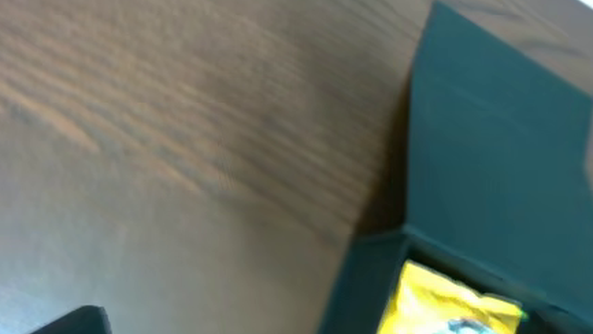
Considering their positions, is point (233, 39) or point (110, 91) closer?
point (110, 91)

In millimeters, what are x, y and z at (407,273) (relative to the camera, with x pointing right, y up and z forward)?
(64, -61, 252)

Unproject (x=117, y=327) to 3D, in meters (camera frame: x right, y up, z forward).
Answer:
(-0.111, -0.100, 0.276)

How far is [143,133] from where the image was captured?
0.31 metres

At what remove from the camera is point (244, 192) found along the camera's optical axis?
0.32m

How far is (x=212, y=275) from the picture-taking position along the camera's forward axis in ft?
0.98

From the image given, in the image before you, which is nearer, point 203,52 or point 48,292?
point 48,292

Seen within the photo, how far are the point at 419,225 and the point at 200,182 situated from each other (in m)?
0.15

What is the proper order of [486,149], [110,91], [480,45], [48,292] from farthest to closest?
[480,45]
[486,149]
[110,91]
[48,292]

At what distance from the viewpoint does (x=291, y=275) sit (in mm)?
315

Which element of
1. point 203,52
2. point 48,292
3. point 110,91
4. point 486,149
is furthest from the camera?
point 486,149

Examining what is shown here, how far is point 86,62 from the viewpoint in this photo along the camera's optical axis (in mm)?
306

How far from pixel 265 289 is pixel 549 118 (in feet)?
1.04

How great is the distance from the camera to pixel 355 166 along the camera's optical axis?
34.9cm

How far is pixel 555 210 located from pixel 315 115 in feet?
0.67

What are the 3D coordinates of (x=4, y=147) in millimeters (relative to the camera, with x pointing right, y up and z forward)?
(-182, 12, 281)

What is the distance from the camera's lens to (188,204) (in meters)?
0.30

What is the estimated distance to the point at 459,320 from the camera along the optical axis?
0.864 feet

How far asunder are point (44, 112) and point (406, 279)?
9.84 inches

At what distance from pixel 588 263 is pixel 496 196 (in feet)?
0.28

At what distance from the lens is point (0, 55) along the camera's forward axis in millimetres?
291

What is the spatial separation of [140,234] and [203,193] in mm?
49

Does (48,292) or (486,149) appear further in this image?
(486,149)
